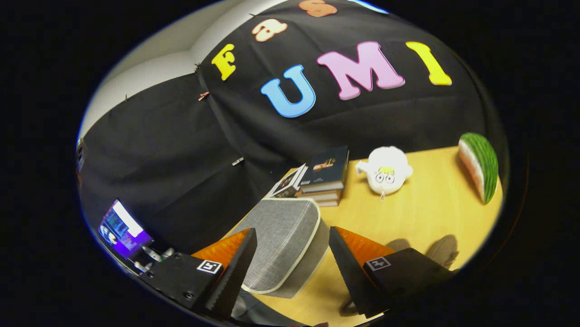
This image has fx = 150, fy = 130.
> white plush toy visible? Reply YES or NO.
YES
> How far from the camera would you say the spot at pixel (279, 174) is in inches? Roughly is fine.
Approximately 45 inches
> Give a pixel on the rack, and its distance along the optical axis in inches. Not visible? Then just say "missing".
missing
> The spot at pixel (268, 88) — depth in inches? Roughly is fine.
Approximately 31 inches
